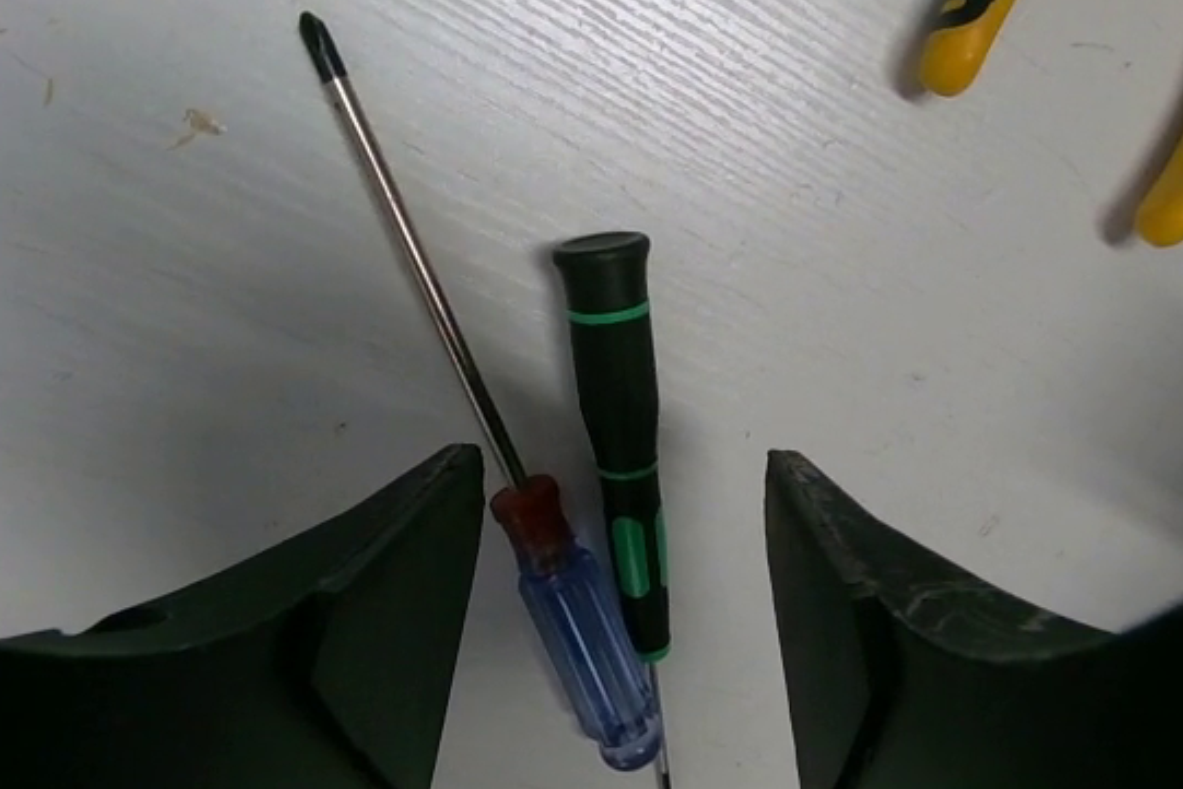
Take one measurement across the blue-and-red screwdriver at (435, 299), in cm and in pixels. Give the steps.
Real span ~ 17.2 cm
Edges: (308, 13), (643, 766)
Span in the image = sqrt((643 - 308)**2 + (766 - 13)**2) = 824 px
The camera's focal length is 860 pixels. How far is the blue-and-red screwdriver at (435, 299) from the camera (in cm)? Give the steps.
Distance from the camera = focal length * real span / span in the image = 860 * 17.2 / 824 = 18.0 cm
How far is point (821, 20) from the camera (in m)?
0.17
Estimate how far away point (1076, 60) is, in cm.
18.8
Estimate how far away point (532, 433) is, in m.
0.18
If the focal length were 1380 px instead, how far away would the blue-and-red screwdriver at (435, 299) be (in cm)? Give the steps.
Distance from the camera = focal length * real span / span in the image = 1380 * 17.2 / 824 = 28.8 cm
